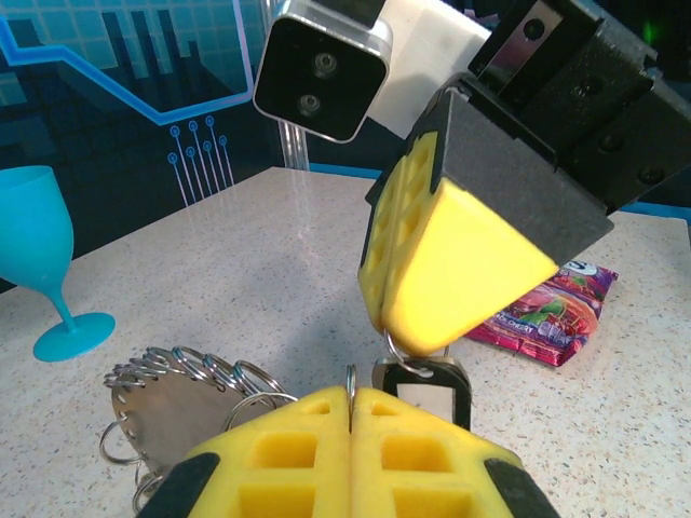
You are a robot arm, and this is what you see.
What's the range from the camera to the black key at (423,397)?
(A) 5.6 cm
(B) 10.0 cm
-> B
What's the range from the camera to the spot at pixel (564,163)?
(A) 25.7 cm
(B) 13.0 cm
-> B
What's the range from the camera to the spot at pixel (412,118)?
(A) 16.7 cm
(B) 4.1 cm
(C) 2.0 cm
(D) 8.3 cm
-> A
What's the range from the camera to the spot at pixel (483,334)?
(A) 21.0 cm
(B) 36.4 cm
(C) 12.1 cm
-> B
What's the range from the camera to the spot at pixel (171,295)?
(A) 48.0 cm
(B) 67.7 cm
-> A
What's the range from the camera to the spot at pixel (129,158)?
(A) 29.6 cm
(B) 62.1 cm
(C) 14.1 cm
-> B
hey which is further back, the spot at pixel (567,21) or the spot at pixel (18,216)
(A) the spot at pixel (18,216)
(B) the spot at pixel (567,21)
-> A
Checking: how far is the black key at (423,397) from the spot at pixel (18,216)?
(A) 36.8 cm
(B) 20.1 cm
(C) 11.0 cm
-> A
